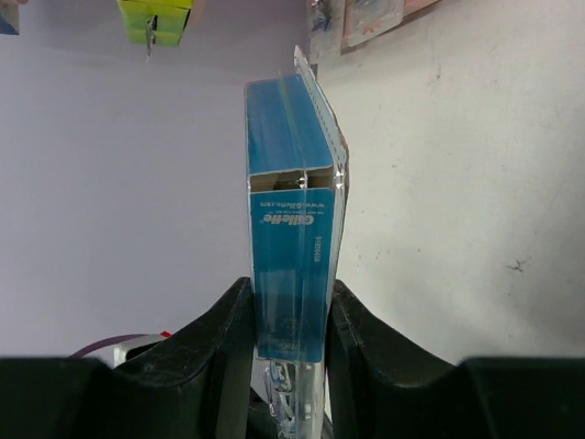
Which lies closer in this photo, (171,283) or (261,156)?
(261,156)

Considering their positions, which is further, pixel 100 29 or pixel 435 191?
pixel 100 29

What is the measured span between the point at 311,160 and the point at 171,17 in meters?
0.30

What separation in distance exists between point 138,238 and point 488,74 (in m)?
0.51

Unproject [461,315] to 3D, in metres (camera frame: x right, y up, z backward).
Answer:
(0.126, -0.072, -0.320)

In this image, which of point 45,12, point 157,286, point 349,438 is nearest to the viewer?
point 349,438

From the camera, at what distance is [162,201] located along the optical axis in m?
0.63

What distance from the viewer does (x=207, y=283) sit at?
2.206 feet

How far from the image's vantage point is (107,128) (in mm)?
588

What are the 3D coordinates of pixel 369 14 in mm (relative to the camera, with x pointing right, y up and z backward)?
(70, 187, -395)

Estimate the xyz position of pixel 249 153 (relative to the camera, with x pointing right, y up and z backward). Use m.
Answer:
(-0.011, 0.017, -0.111)

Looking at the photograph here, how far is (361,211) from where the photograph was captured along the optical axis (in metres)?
0.48

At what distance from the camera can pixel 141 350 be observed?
0.34 m

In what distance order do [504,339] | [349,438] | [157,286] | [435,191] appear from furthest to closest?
[157,286] > [435,191] > [504,339] > [349,438]

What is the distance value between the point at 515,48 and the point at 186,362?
290 millimetres

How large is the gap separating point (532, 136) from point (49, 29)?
0.57 meters

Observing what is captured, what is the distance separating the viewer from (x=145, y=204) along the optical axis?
2.041 ft

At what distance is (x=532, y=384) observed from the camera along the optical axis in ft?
0.10

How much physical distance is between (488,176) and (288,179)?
237mm

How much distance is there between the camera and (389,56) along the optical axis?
16.73 inches

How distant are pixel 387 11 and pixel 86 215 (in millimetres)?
469

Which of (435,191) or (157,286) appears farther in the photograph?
(157,286)

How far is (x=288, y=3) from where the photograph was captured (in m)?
0.63
